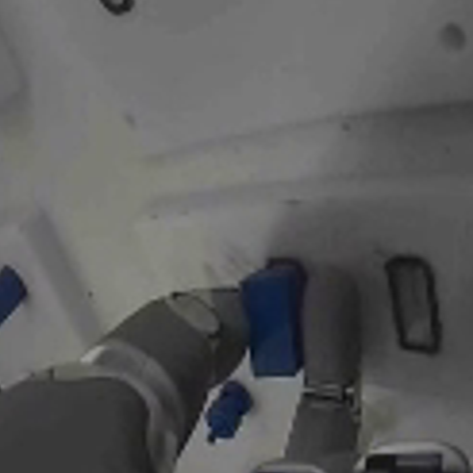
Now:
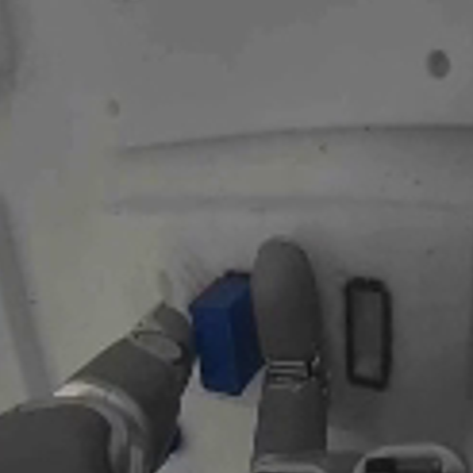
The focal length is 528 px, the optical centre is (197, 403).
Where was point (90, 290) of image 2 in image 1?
[143, 281]
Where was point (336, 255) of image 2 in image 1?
[373, 236]
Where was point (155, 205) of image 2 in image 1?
[191, 203]
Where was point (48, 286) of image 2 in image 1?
[103, 281]
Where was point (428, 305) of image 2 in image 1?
[472, 276]
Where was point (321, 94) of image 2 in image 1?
[335, 84]
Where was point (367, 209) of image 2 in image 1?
[399, 189]
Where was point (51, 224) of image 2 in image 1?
[95, 227]
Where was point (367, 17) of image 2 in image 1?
out of view
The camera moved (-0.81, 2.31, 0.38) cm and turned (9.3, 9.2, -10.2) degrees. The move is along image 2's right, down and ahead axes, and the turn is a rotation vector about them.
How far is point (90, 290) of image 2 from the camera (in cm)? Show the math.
Same point in image 1: (143, 281)
Lens distortion: too large to triangulate
Estimated depth ≈ 19.7 cm
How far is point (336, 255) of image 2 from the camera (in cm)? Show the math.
Same point in image 1: (373, 236)
Lens distortion: too large to triangulate
Estimated depth ≈ 12.3 cm
